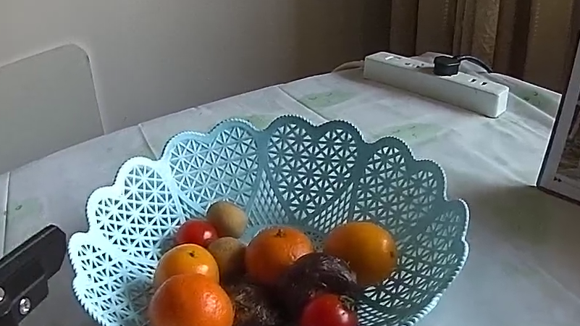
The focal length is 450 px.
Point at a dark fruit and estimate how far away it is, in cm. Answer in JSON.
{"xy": [317, 272], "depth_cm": 21.8}
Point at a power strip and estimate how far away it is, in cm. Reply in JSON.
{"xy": [462, 90], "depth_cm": 49.0}
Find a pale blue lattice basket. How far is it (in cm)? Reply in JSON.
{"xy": [305, 174], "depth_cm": 31.8}
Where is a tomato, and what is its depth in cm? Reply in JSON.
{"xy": [329, 319], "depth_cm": 19.7}
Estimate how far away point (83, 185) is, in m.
0.339
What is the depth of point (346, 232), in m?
0.245
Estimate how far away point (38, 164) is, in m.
0.368
